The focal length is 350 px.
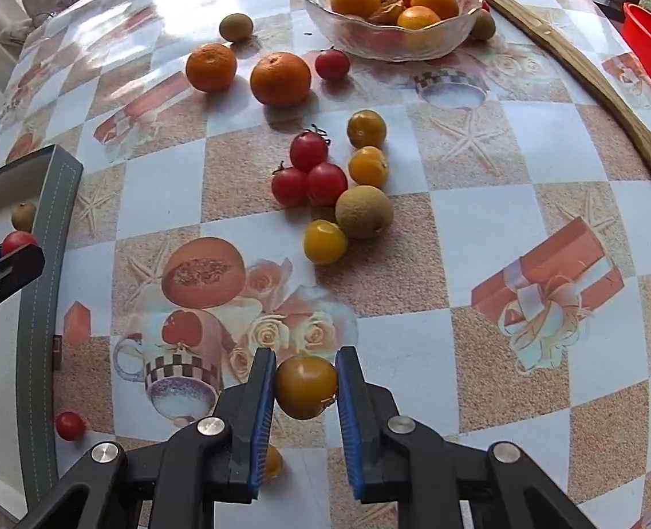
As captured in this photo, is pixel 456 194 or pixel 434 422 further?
pixel 456 194

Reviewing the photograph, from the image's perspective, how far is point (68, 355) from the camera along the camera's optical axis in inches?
7.40

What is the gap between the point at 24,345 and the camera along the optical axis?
0.163 meters

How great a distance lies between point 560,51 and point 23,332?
0.435m

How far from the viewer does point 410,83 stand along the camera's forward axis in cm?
20.7

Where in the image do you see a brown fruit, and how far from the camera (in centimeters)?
[362,210], 16.3 centimeters

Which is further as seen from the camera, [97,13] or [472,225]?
[97,13]

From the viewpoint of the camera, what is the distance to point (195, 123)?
22.1cm

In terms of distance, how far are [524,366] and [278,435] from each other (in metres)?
0.130

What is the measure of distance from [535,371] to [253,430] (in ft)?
0.487

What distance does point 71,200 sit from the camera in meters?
0.218

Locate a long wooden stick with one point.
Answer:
(616, 103)

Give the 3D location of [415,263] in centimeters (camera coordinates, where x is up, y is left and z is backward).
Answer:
(0.1, -4.6, -17.6)

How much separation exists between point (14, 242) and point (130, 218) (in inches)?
3.35

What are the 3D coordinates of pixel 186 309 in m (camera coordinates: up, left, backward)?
(-0.025, 0.078, -0.185)

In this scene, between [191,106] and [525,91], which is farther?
[191,106]

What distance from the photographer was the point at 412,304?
0.557 ft

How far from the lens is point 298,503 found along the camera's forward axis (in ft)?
0.491

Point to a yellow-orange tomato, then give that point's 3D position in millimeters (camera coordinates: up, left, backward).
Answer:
(305, 387), at (-38, 6, -105)

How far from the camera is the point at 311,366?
108 millimetres
